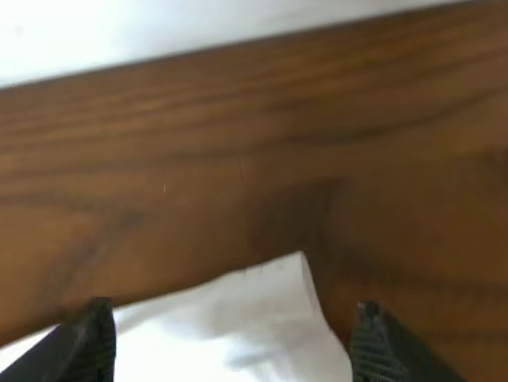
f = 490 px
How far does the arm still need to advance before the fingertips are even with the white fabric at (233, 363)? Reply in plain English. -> Moving straight along its axis, the tool tip reaches the level of the white fabric at (233, 363) after 4.3 cm.
